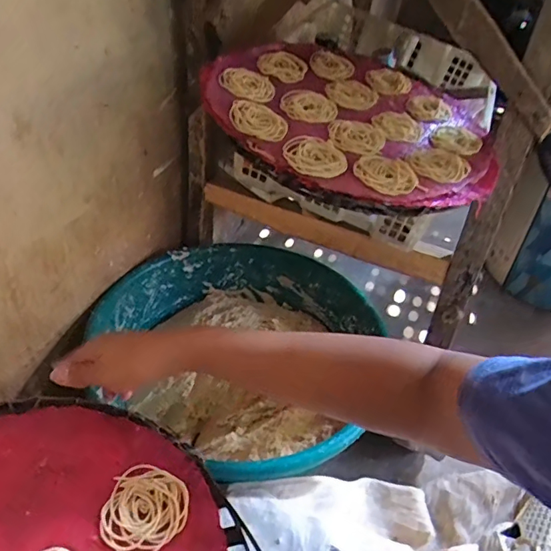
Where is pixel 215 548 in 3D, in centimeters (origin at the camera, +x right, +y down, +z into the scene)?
(-4.8, 21.8, 39.5)

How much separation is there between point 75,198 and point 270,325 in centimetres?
34.7

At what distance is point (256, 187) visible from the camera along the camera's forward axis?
30.48 inches

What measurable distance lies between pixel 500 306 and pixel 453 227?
0.243m

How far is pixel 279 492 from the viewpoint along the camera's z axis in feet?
1.897

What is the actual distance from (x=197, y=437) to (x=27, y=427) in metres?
0.332

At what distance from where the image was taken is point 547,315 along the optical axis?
102.3 cm

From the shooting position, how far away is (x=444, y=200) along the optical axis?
1.708 feet

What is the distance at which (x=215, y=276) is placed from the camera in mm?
890

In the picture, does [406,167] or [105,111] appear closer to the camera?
[406,167]

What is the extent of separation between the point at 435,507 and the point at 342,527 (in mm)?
226

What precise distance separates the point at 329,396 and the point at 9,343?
1.352 feet

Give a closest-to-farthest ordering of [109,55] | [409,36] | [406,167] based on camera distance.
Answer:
[406,167]
[109,55]
[409,36]

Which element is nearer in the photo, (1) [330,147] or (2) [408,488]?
(1) [330,147]

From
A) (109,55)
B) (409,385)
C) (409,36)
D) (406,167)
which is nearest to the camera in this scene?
(409,385)

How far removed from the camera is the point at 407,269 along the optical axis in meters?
0.763

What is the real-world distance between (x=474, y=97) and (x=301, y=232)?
35.6 centimetres

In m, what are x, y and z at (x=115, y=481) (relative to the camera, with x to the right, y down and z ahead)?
(-0.138, 0.178, 0.427)

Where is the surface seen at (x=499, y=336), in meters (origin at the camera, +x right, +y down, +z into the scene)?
(0.452, 0.123, 0.996)

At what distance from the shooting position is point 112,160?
2.188 feet

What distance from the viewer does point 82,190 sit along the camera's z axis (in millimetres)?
641

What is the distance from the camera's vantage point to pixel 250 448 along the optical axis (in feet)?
2.103

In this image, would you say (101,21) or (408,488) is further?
(408,488)
